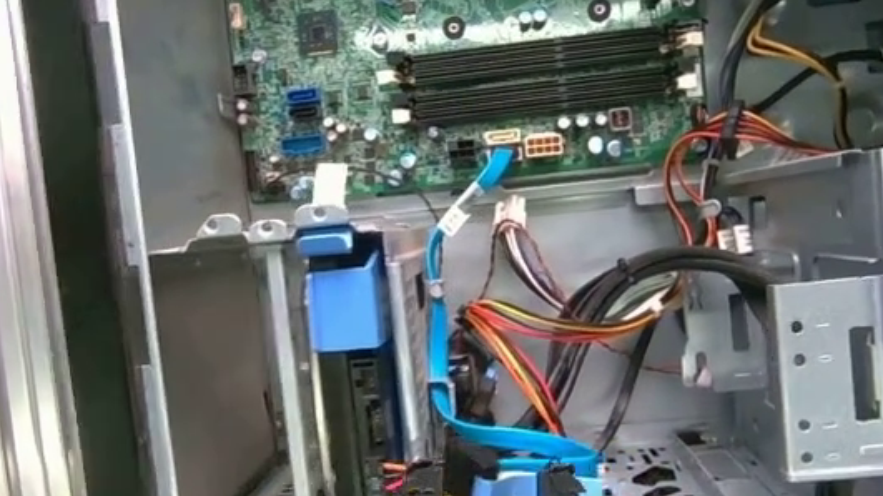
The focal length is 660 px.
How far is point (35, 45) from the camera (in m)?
0.200
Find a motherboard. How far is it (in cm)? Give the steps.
Pixel: (439, 7)
Opposite edges: (230, 26), (696, 3)
Size in the image = √((696 - 230)² + (26 - 3)²) = 467 px
Actual size ≈ 24.3 cm
Distance from the camera = focal length · actual size / size in the image = 660 · 24.3 / 467 = 34.3 cm
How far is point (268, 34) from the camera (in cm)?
35.3
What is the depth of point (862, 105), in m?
0.333
